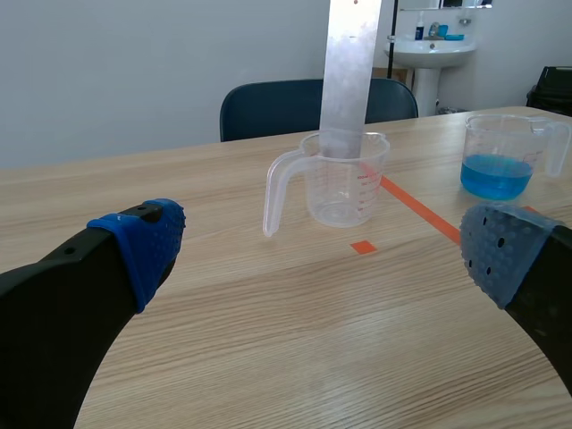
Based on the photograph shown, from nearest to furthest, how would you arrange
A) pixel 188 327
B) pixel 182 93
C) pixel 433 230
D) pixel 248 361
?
pixel 248 361
pixel 188 327
pixel 433 230
pixel 182 93

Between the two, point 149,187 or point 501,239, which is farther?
point 149,187

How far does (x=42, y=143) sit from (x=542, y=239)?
1281 mm

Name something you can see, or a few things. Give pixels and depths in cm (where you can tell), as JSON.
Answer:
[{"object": "plate", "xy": [349, 72], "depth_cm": 32.7}, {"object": "blue beaker", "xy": [505, 156]}, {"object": "dark chair", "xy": [286, 106], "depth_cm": 76.7}]

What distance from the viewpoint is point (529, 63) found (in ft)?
7.507

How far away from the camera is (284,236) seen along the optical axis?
383mm

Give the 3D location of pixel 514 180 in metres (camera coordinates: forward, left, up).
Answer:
(0.418, -0.270, 0.049)

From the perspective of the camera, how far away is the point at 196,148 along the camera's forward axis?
0.639 meters

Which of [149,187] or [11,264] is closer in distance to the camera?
[11,264]

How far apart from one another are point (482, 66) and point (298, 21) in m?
1.475

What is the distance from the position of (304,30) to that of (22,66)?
1.087 metres

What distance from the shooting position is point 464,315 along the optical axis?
27.8 cm

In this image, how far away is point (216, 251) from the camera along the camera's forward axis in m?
0.360

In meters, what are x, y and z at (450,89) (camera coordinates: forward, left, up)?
(2.412, -1.118, 0.908)

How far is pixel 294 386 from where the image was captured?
0.750 feet

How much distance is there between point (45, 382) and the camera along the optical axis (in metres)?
0.064

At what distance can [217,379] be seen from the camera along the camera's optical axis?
0.234 m

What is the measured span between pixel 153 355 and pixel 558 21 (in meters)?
2.933
